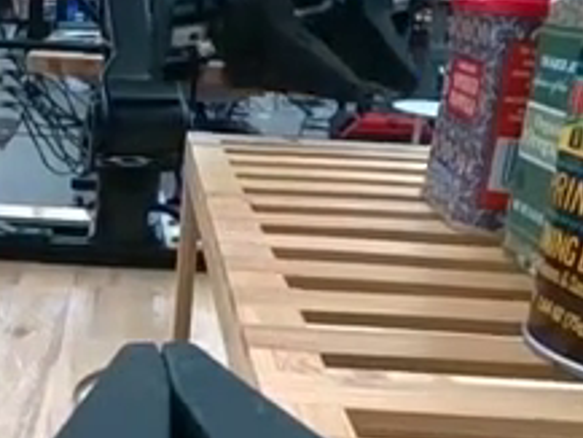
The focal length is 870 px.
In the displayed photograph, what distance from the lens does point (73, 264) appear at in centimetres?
72.6

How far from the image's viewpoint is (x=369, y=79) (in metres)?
0.516

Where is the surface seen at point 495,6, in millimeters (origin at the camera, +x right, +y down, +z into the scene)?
(61, -67, 297)

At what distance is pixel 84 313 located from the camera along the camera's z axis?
0.636 metres

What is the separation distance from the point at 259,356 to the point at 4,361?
0.392 meters

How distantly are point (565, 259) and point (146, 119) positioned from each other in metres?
0.543

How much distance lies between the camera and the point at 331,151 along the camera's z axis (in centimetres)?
42.9

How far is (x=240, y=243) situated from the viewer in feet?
0.904

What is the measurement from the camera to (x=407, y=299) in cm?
24.5

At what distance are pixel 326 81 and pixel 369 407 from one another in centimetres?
32.7

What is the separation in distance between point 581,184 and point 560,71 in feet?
0.213

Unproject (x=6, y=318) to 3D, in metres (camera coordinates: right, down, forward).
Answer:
(-0.208, 0.073, 0.606)

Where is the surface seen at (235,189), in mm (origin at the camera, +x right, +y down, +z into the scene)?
(-24, -11, 344)

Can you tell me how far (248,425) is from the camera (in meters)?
0.080

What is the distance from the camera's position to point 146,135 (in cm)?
72.6

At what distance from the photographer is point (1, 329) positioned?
58.9cm
